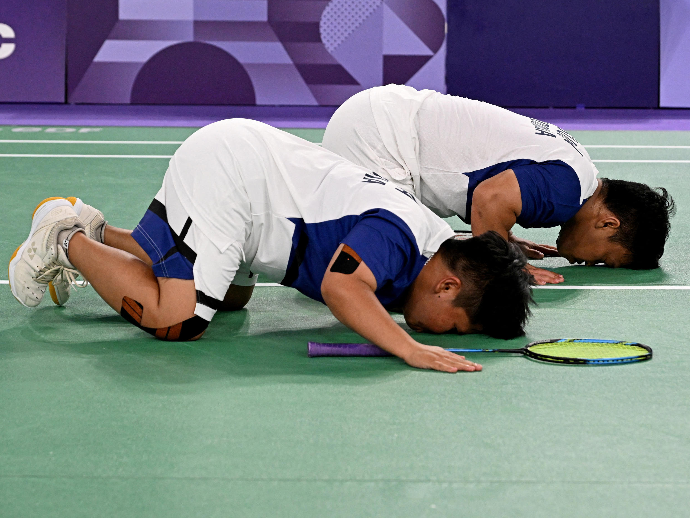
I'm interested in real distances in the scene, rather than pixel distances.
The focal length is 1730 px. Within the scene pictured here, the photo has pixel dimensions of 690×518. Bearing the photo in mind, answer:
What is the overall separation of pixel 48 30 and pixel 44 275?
41.9 feet

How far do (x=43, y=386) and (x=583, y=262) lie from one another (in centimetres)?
410

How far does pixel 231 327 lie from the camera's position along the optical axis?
287 inches

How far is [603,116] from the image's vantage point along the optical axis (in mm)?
20055

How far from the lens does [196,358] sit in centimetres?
646

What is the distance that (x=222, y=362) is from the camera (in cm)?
638

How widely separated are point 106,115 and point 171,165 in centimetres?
1236

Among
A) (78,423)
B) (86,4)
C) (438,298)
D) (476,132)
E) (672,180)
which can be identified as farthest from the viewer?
(86,4)

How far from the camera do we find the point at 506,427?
5.27 m

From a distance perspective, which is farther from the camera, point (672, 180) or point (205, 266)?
point (672, 180)

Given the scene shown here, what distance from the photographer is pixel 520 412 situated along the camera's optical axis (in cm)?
550

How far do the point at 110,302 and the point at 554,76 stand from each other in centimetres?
1422

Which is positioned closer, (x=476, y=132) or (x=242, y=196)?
(x=242, y=196)

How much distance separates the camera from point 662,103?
20.7 metres

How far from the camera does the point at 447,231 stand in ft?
21.7

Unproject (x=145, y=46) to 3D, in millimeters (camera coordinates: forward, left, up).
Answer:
(19878, 2294, 2439)

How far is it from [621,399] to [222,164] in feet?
6.64

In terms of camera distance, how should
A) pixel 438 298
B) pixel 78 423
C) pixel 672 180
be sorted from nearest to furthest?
pixel 78 423
pixel 438 298
pixel 672 180

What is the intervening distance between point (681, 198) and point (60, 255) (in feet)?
20.2

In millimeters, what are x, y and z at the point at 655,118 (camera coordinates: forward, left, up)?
(19770, -3554, 1605)

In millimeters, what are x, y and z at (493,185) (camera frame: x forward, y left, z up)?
(8268, -711, 350)

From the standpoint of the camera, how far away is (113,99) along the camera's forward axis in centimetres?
2029

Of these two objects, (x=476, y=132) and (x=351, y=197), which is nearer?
(x=351, y=197)
